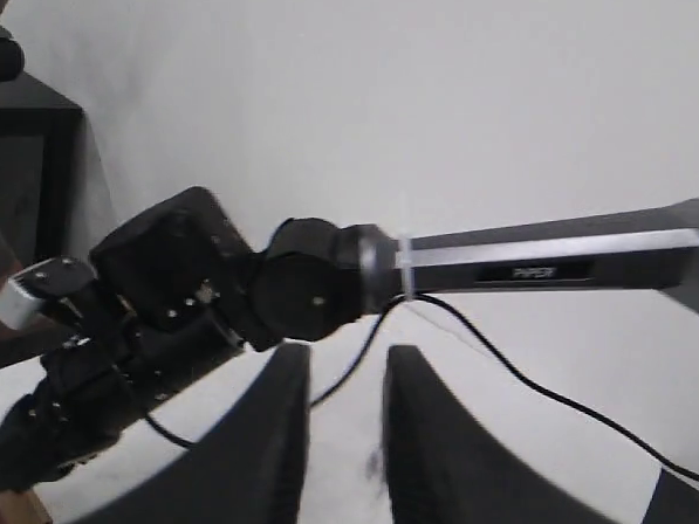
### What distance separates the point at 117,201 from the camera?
140 centimetres

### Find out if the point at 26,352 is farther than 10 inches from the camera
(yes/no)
Yes

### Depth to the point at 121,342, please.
34 centimetres

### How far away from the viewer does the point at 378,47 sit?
83 centimetres

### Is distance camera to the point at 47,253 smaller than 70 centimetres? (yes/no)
No

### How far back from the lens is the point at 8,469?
34 centimetres

